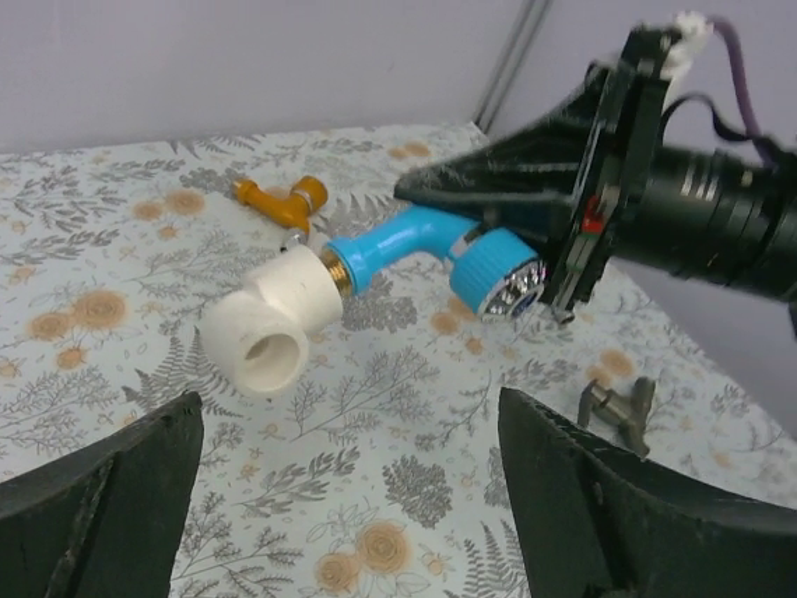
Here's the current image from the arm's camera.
> Suppose the planner mirrors the frame horizontally. Which side, left or right, holds the white elbow fitting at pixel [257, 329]?
Right.
> Counting pixel columns from the left edge, does the white elbow fitting come before the middle column?
Yes.
